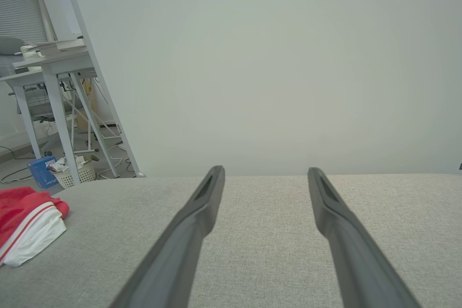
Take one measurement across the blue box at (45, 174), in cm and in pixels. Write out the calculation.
Physical size ~ 21.3 cm
Edges: (40, 158), (50, 186)
Apparent size = sqrt((50 - 40)**2 + (186 - 158)**2) = 30 px
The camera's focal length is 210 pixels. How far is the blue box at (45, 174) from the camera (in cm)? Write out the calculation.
Distance from the camera = focal length * physical size / apparent size = 210 * 21.3 / 30 = 149.1 cm
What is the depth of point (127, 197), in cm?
47.4
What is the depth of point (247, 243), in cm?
30.9
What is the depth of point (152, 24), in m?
0.622
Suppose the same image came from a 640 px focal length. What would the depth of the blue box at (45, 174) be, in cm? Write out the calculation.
Distance from the camera = focal length * physical size / apparent size = 640 * 21.3 / 30 = 454.4 cm
